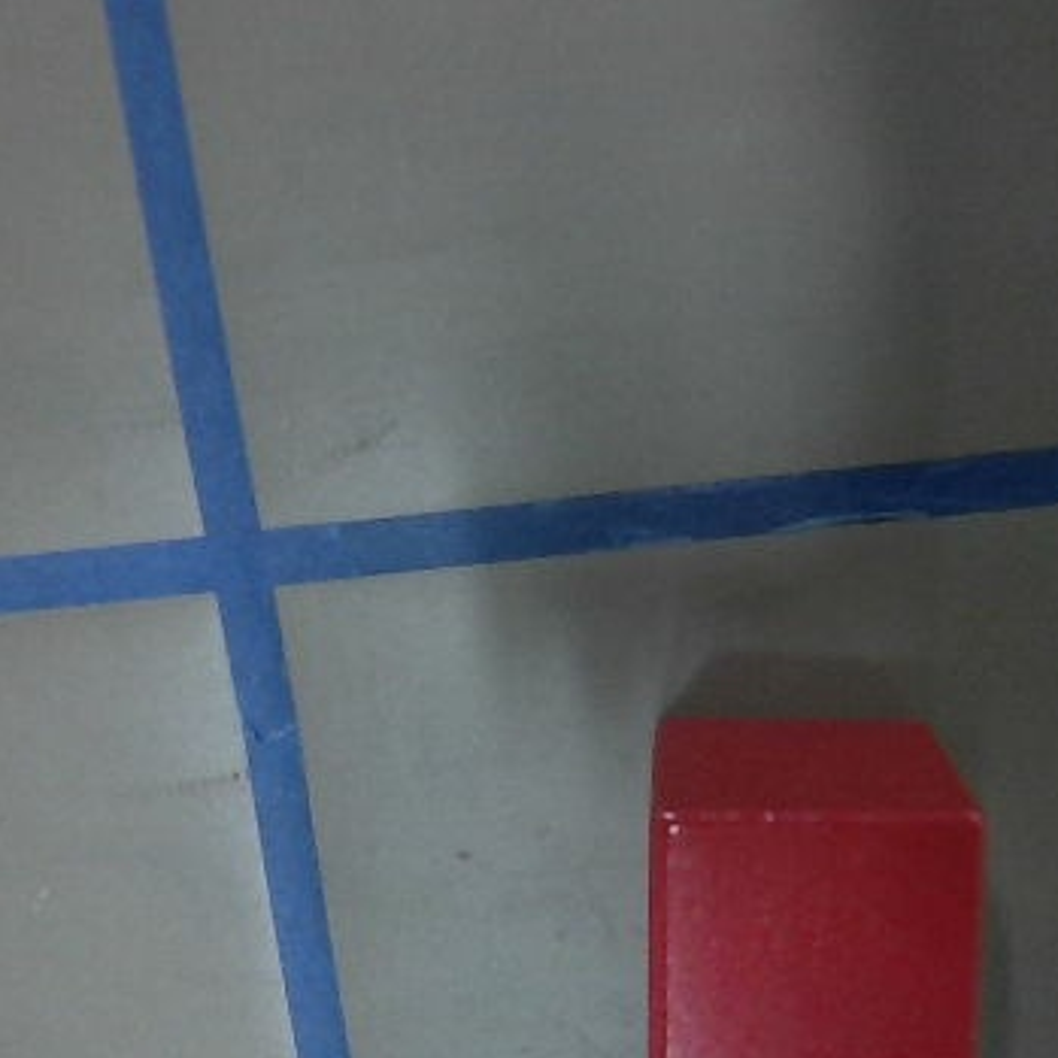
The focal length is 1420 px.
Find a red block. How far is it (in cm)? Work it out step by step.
Pixel: (820, 847)
Edge pixels: (650, 917), (980, 917)
Size in pixels = 980 - 650 = 330 px
Actual size ≈ 4.6 cm
Distance = focal length * actual size / size in pixels = 1420 * 4.6 / 330 = 19.8 cm
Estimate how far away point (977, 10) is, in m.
0.218
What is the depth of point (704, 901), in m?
0.198
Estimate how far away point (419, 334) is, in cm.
23.1
